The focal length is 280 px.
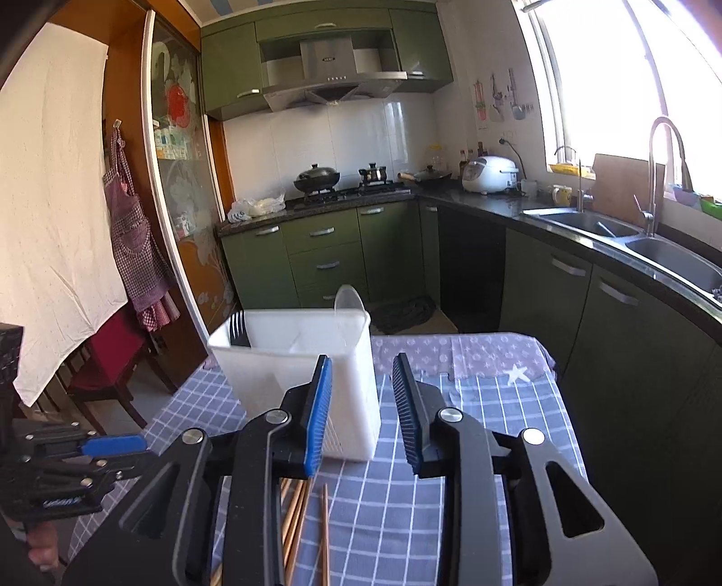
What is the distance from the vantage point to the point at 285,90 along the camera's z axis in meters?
1.336

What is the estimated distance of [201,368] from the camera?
1.484 feet

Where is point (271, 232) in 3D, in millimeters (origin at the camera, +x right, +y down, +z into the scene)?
(-532, -399, 1611)

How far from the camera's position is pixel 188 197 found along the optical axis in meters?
1.223

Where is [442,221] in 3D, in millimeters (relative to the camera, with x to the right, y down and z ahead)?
(447, -403, 1389)

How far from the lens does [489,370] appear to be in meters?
0.351

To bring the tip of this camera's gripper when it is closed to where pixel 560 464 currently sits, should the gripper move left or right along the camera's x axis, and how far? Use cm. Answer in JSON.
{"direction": "right", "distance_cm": 5.2}

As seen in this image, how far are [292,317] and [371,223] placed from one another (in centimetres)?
152.0

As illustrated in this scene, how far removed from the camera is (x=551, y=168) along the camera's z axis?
1.059m

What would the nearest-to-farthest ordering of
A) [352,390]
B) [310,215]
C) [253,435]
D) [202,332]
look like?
[253,435], [352,390], [202,332], [310,215]

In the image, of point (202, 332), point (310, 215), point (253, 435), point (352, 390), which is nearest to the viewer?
point (253, 435)

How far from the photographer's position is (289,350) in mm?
268

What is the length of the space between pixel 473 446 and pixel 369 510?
0.219m

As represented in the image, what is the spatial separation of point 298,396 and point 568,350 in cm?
85.4

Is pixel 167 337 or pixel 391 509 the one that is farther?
pixel 167 337

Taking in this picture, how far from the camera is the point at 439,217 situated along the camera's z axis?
1416 mm

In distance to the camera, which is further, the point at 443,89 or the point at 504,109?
the point at 443,89

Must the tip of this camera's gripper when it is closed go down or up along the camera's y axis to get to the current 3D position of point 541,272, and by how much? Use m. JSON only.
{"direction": "up", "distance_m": 0.114}

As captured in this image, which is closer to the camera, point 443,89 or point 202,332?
point 202,332

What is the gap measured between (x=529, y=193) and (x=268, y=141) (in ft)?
6.023

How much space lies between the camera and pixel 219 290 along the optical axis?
1503 millimetres

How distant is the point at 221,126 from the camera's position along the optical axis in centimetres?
166.6

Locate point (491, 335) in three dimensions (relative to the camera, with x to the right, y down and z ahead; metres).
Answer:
(0.218, 0.063, 0.418)

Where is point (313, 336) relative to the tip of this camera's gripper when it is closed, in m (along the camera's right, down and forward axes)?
(-0.043, 0.000, 0.128)

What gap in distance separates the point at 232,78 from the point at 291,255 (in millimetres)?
1329

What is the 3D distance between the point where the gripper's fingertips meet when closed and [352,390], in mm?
81

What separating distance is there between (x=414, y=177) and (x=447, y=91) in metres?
0.849
